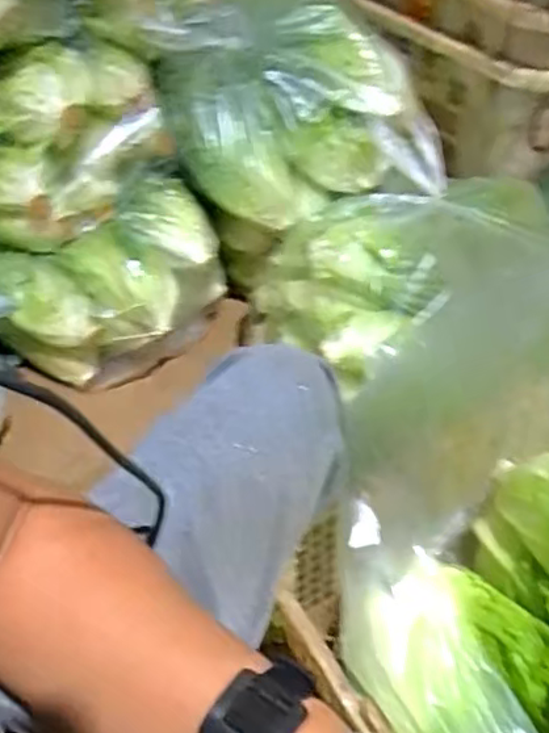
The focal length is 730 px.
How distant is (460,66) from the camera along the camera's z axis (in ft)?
3.358

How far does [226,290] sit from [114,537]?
768mm

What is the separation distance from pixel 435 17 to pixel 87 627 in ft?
3.100

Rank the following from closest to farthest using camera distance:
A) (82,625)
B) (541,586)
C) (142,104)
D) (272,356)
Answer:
1. (82,625)
2. (272,356)
3. (541,586)
4. (142,104)

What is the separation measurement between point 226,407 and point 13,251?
61.9cm

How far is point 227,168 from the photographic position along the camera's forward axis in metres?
0.943

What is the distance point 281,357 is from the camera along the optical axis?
1.636 ft

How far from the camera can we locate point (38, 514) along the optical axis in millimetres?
357

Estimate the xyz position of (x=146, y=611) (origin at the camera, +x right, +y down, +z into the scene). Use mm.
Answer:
(-60, 115, 350)

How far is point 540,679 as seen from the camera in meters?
0.583

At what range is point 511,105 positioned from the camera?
3.067 feet

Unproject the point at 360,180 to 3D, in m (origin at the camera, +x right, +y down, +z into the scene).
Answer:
(0.115, -0.250, 0.967)

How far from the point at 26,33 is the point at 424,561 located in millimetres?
712

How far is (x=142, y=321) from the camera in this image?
946 millimetres

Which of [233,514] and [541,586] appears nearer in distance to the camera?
[233,514]

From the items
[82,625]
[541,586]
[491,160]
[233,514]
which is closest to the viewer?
[82,625]

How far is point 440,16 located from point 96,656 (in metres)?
0.949

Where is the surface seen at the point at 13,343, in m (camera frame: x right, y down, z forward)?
(-0.345, -0.031, 0.975)

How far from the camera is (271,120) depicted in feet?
3.081

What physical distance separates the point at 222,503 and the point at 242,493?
1.3 cm

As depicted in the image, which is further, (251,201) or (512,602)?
(251,201)

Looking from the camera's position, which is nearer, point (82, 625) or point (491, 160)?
point (82, 625)

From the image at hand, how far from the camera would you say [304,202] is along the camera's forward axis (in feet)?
3.009
